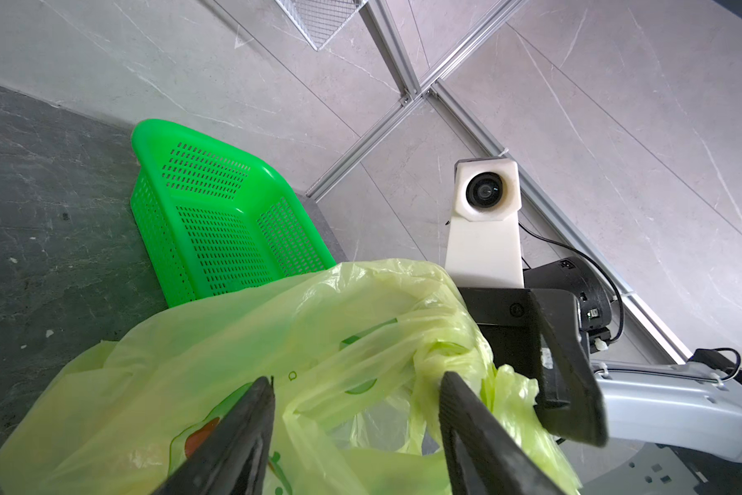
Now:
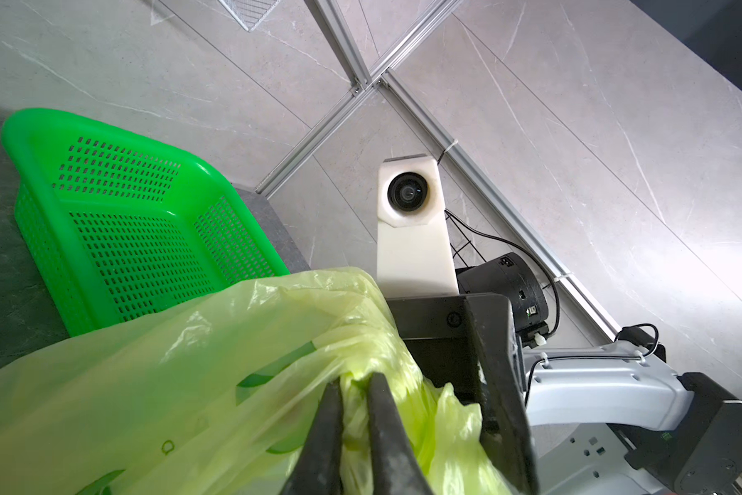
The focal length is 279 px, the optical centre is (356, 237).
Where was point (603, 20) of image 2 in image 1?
[679, 21]
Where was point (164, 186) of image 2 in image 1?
[236, 186]
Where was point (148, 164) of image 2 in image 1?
[225, 167]
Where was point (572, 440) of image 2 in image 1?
[632, 465]
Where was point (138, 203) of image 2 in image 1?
[214, 200]
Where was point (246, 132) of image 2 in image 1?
[302, 140]
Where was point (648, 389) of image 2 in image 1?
[727, 414]
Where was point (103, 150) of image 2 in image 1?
[194, 154]
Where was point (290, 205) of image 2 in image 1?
[337, 209]
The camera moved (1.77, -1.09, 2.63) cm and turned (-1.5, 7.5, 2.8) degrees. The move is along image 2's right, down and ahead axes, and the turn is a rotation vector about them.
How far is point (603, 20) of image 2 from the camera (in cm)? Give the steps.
Same point in image 1: (679, 21)
Lens distortion: small, but non-square pixels can throw off triangulation
Depth by eye ≈ 62.4 cm
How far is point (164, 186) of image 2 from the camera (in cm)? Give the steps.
Same point in image 1: (236, 186)
Lens distortion: small
With the camera's turn undone = (236, 186) rotated by (1.5, -7.5, -2.8) degrees = (186, 182)
Shift in x = 186 − 164 = 22 px
Pixels from centre = 186 − 356 = -170 px
Depth = (focal length × move right − pixels from centre × move ahead) / shift = (279 × 1.77 − (-170) × 2.63) / 22 = (493.83 − (-447.1)) / 22 = 940.93 / 22 = 42.8 cm
